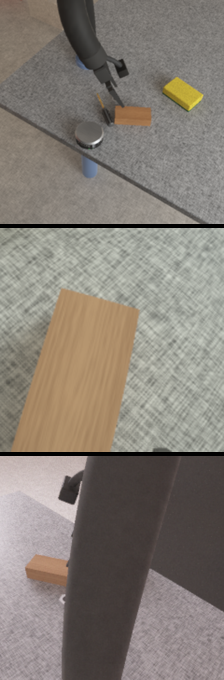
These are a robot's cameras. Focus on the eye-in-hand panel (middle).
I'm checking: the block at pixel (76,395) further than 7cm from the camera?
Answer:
yes
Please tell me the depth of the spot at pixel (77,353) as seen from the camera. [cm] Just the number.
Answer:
17.9
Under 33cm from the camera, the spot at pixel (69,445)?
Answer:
yes
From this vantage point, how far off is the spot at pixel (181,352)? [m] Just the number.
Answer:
0.229
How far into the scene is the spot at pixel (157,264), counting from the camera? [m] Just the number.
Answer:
0.255
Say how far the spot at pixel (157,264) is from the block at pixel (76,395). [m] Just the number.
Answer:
0.138
